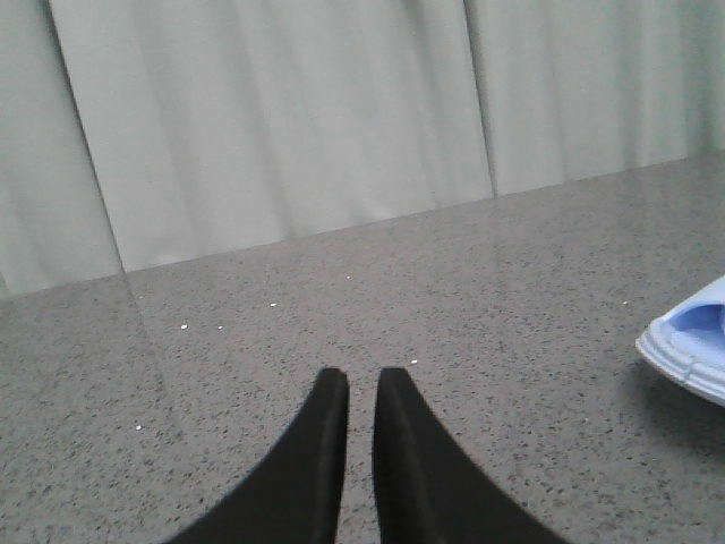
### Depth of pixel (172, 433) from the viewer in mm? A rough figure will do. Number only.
316

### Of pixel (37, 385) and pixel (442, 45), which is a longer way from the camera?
pixel (442, 45)

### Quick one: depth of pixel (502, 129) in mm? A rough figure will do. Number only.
656

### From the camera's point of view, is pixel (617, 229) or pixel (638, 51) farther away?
pixel (638, 51)

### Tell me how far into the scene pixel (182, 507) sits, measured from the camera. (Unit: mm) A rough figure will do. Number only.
258

